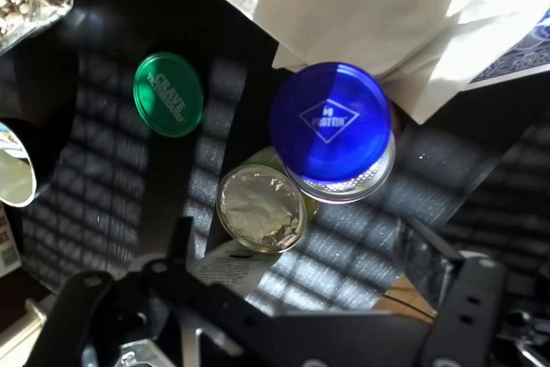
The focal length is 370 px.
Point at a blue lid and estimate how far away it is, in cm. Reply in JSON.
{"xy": [331, 123], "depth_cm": 20.8}
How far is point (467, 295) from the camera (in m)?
0.093
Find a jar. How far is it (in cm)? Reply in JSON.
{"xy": [357, 188], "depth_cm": 27.6}
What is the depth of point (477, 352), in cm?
7.2
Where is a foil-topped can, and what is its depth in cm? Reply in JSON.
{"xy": [262, 208], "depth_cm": 32.9}
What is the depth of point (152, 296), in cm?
10.8
